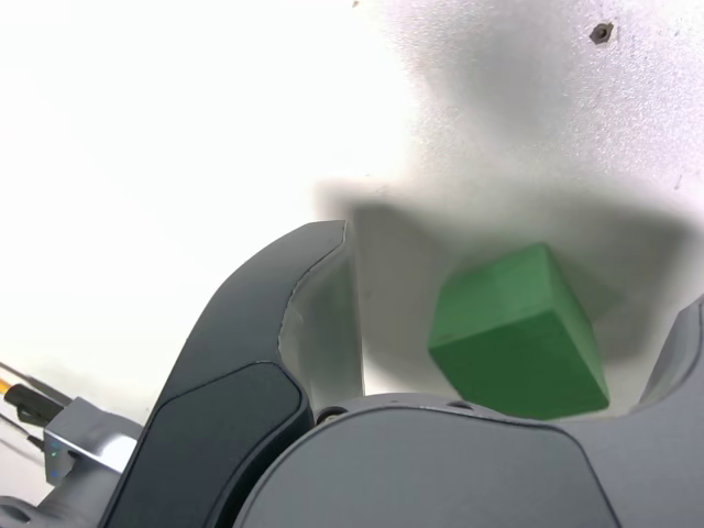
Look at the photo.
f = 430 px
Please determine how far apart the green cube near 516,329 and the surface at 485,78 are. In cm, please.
About 7.4 cm, straight-line.

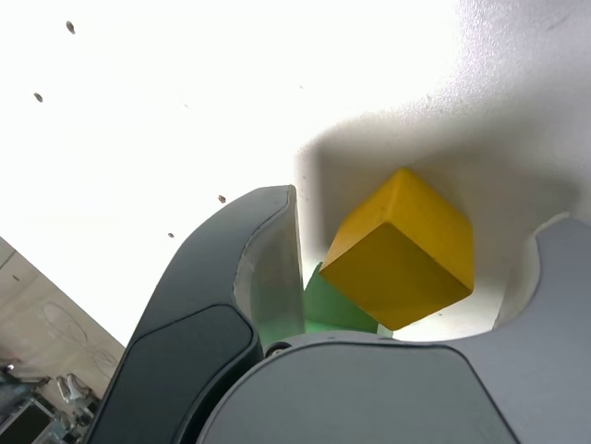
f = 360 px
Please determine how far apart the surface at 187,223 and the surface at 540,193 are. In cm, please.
About 17.8 cm, straight-line.

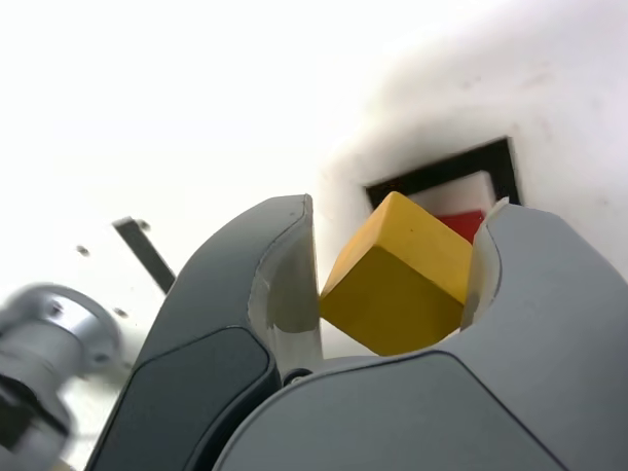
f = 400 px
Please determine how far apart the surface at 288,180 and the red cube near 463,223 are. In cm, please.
About 12.4 cm, straight-line.

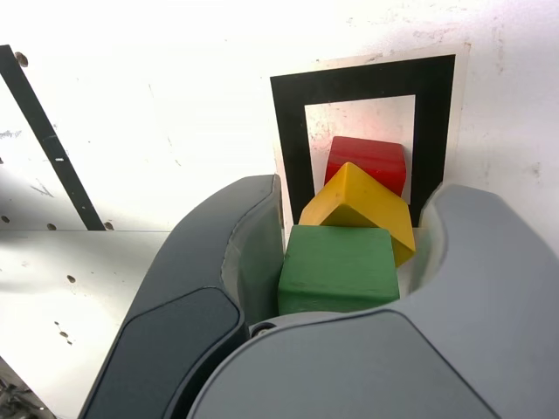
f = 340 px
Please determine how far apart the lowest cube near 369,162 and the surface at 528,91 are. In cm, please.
About 8.9 cm, straight-line.

